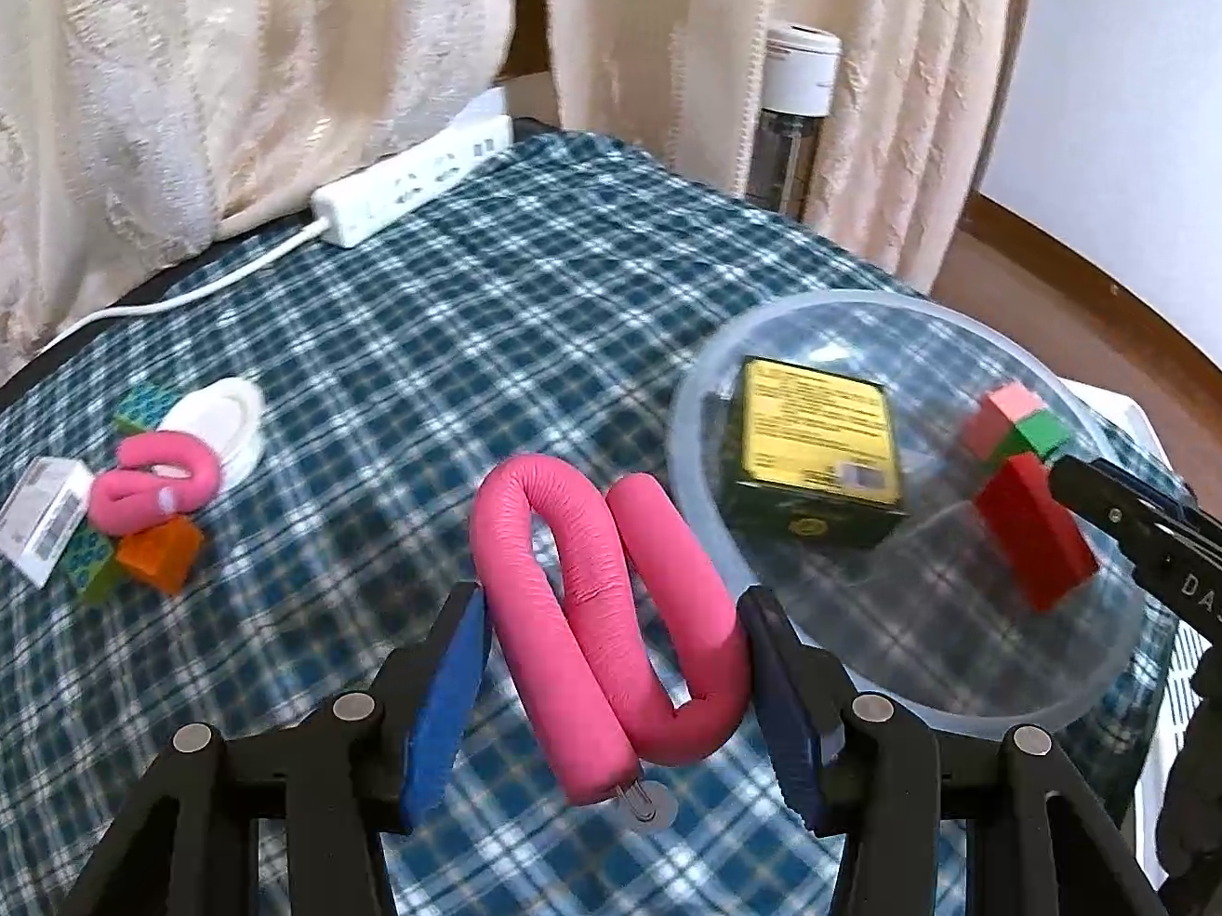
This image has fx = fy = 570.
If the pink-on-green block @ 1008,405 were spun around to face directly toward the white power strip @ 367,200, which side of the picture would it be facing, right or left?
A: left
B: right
A

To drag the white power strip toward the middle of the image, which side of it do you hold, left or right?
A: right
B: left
A

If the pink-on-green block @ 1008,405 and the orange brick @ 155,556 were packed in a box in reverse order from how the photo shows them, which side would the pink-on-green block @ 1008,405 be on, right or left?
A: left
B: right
A

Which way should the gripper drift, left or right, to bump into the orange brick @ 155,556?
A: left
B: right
A

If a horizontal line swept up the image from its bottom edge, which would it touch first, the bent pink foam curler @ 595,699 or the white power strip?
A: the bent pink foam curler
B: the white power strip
A

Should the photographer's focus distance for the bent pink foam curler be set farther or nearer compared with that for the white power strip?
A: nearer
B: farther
A

